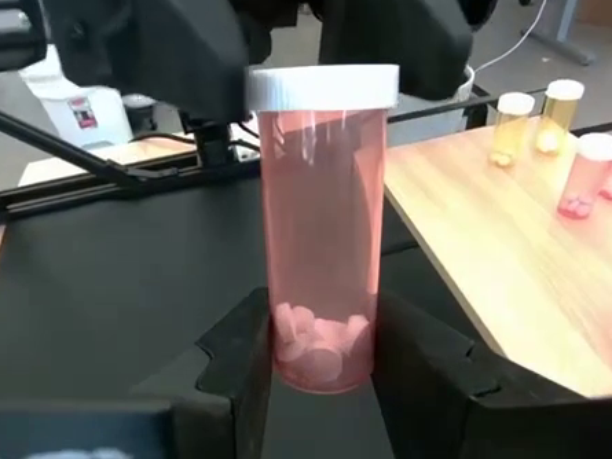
1. How far from the camera would you say the spot at pixel <410, 445> is? I need it in cm. Answer in JSON.
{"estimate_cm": 7.8}
2. How far is the spot at pixel <145, 360> from me, looking through this camera? I need it in cm. Answer in JSON.
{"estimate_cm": 45.9}
3. Compute the depth of the spot at pixel <13, 165> in camera coordinates. I need it in cm. Answer in JSON.
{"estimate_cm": 240.7}
4. Range to the spot at pixel <88, 333>? I need it in cm. Answer in JSON.
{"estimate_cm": 49.0}
5. Could you tell me how far apart the spot at pixel <88, 333> and the spot at pixel <13, 165> really are? I need it in cm. Answer in JSON.
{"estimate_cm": 243.7}
